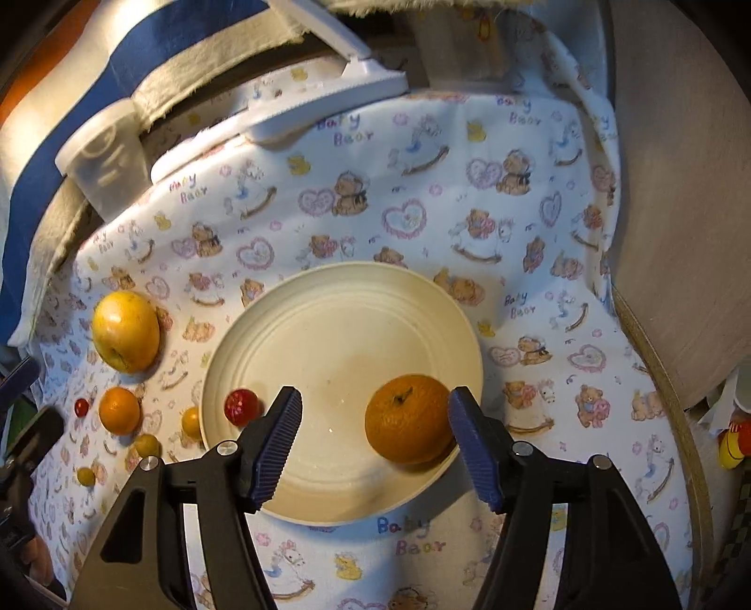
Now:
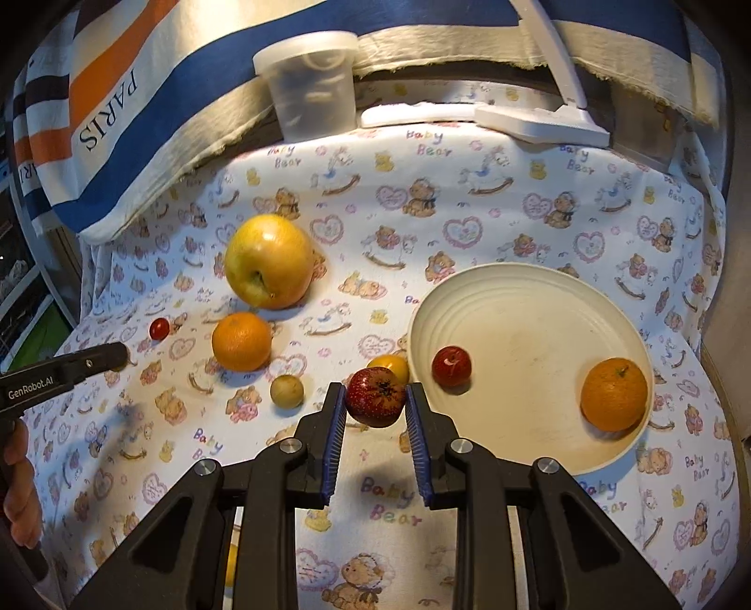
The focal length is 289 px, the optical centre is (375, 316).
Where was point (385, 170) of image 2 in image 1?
[166, 228]
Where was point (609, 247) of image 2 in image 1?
[433, 212]
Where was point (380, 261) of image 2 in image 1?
[205, 302]
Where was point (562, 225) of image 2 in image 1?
[358, 209]
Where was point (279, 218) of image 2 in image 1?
[119, 294]
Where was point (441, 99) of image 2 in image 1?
[229, 111]
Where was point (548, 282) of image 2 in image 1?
[357, 278]
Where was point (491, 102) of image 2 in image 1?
[277, 94]
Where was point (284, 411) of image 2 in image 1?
hidden
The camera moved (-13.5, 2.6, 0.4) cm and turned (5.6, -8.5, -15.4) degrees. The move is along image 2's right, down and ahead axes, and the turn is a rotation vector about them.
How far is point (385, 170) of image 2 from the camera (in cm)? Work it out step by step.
Same point in image 1: (166, 228)
Lens distortion: too large to triangulate
Depth by eye ≈ 22.3 cm
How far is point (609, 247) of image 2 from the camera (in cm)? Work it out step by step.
Same point in image 1: (433, 212)
Lens distortion: too large to triangulate
Depth by eye ≈ 20.7 cm
